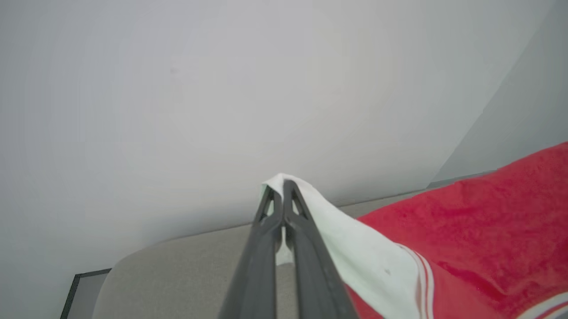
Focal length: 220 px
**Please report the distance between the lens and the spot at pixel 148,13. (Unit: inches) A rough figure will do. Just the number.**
11

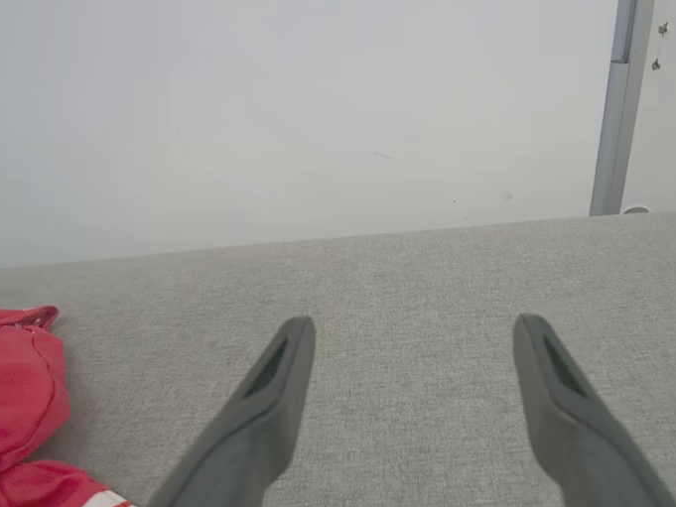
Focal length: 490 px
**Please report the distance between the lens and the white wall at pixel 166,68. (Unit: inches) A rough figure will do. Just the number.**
20

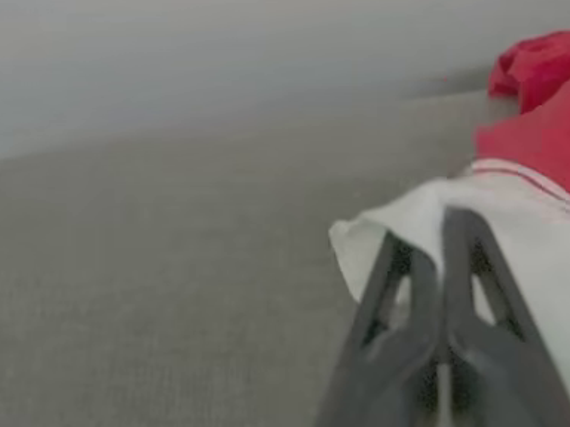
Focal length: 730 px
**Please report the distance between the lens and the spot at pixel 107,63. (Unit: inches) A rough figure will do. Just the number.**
18

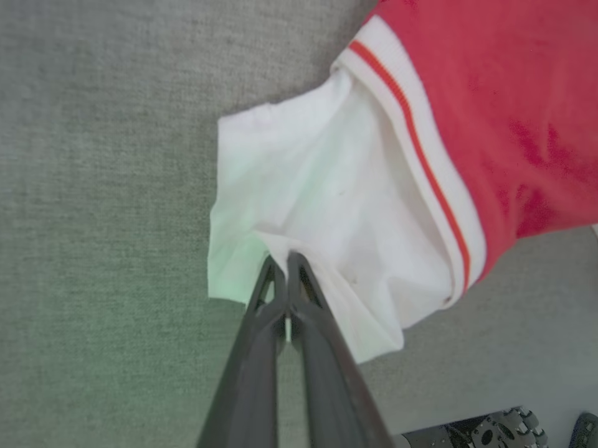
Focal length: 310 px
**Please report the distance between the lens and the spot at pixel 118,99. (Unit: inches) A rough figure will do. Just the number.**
3

